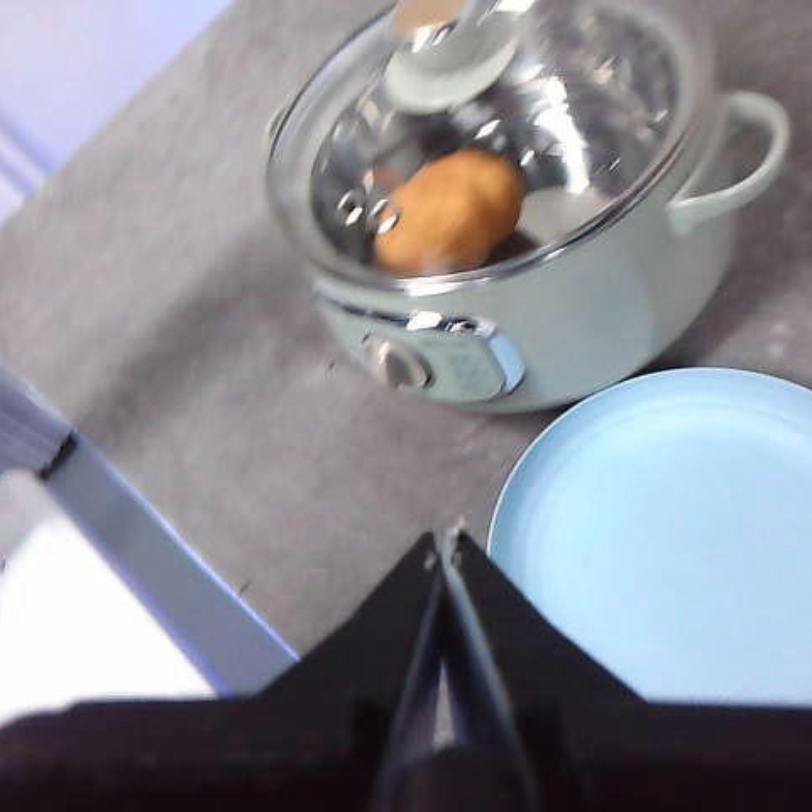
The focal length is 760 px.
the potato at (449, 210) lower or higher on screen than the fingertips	Higher
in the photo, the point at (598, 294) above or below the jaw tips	Above
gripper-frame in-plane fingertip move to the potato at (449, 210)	Right by 0.3 centimetres and up by 2.0 centimetres
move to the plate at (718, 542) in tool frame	Right by 13.5 centimetres, down by 12.8 centimetres and forward by 21.2 centimetres
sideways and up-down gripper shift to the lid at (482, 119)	Right by 2.5 centimetres and up by 6.5 centimetres
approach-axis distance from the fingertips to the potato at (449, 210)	31.2 centimetres
